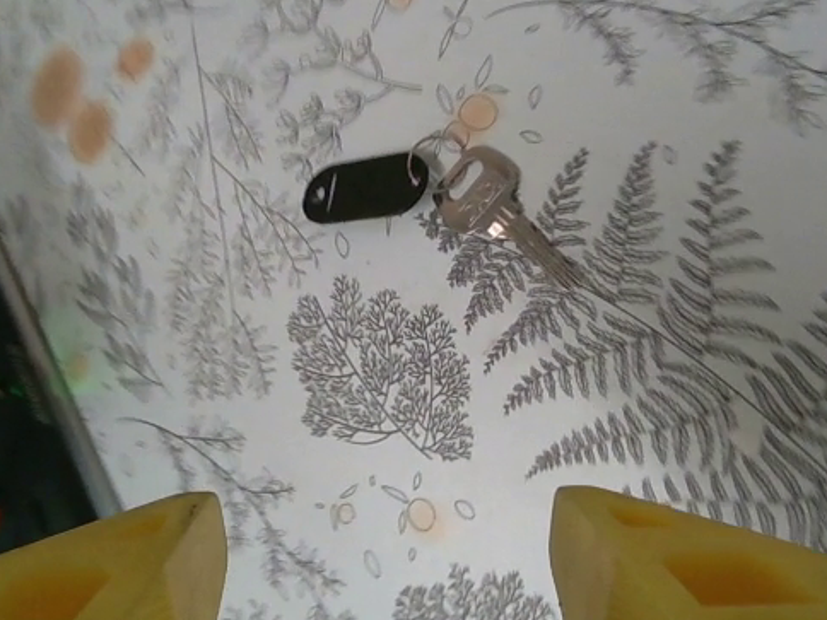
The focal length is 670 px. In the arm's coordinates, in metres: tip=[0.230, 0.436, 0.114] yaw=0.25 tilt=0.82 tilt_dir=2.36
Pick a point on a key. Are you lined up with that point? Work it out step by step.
Key: pixel (486, 210)
Where the gripper would land if lowered vertically: (561, 473)
Gap right in the image ≈ -0.015 m
Gap up in the image ≈ 0.075 m
Image right, in the arm's axes = (cos(yaw), sin(yaw)) = (cos(0.25), sin(0.25)) = (0.969, 0.247)
Image up, in the arm's axes = (-sin(yaw), cos(yaw)) = (-0.247, 0.969)
Move = gap right * image right + gap up * image up = -0.015 * (0.969, 0.247) + 0.075 * (-0.247, 0.969) = (-0.033, 0.069) m
Target = tip + move = (0.230, 0.436) + (-0.033, 0.069) = (0.197, 0.505) m
Distance to move = sqrt((-0.033)^2 + 0.069^2) = 0.076 m
Lined up (within 0.02 m)? 0.076 >= 0.02, so no
